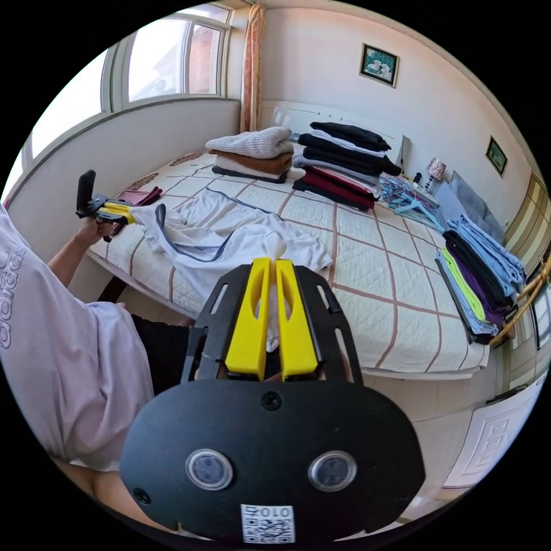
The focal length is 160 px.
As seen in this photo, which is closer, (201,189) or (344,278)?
(344,278)

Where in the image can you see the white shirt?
[229,235]

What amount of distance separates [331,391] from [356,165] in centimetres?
60.3

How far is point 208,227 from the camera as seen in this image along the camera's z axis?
403 mm

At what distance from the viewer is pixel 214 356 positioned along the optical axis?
0.201 feet

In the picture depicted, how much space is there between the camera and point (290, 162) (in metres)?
0.637

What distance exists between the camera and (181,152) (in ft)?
2.925

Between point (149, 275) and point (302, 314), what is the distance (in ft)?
1.459

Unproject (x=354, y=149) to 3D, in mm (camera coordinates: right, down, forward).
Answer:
(261, -420, 374)

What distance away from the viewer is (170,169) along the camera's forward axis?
736mm

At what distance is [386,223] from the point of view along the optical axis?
526mm

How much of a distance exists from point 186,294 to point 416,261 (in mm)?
700

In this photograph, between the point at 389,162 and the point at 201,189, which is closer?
the point at 389,162

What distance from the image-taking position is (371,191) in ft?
1.514

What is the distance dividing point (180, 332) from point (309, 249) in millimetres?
343

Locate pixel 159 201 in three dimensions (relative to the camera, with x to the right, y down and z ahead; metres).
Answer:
(-0.455, -0.318, 0.502)

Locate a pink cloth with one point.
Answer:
(140,197)

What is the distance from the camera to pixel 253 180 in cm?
60.5

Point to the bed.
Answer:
(367, 293)

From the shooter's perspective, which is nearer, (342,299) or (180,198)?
(342,299)
